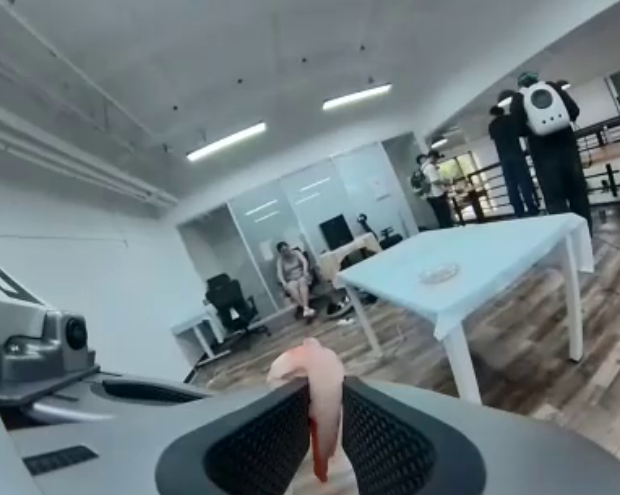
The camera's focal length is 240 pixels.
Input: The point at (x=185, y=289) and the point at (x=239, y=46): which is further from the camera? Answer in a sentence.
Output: The point at (x=185, y=289), it's more distant.
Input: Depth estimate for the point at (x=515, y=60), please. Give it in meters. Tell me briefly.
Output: Somewhere near 2.12 m.
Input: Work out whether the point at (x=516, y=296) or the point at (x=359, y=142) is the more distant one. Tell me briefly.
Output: The point at (x=359, y=142).
